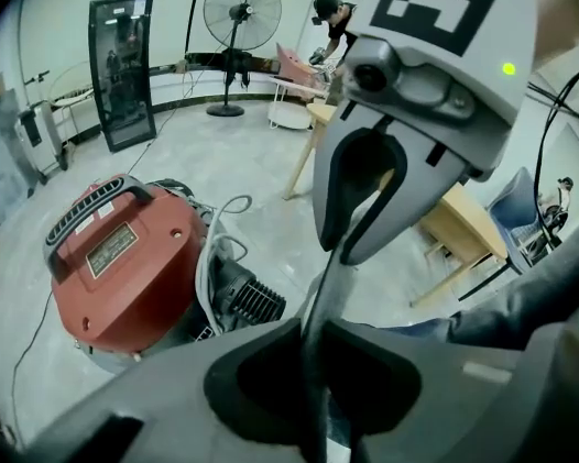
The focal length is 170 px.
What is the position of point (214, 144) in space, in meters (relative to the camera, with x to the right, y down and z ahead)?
(-0.567, -0.641, 1.121)

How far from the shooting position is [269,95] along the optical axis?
88.56 inches

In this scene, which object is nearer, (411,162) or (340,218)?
(411,162)

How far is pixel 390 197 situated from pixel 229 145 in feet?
4.362

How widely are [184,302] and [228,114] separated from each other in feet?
6.434

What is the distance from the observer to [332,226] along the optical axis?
12.5cm

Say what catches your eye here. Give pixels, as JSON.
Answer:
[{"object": "standing fan", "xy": [241, 10]}, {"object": "tall glass-door cabinet", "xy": [123, 72]}, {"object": "dust bag", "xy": [330, 285]}]

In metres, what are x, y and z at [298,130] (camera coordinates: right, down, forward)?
(0.080, -1.082, 1.622)

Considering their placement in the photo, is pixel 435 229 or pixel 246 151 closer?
pixel 435 229

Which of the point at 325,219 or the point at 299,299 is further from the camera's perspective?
the point at 299,299

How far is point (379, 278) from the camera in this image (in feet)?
2.289

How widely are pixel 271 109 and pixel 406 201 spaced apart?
1.868m

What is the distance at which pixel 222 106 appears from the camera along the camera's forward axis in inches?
64.54

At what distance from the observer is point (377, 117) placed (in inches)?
3.35

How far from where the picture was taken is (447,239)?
16.26 inches

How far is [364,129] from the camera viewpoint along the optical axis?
0.094m

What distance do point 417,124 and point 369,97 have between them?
0.116 ft

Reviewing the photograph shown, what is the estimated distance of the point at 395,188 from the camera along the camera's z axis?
86 mm
